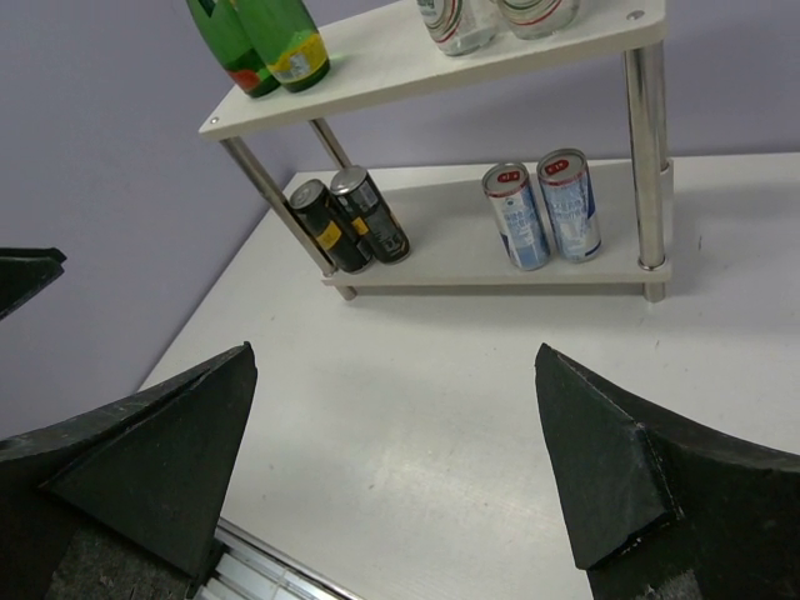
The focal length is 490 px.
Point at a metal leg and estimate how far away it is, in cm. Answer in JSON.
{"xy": [640, 74], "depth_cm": 38.3}
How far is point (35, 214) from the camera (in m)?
0.748
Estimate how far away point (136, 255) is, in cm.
88.4
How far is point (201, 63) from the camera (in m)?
0.953
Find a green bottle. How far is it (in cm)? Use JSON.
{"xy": [223, 34], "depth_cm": 50.7}
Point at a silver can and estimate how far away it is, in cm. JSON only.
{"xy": [506, 181], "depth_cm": 53.5}
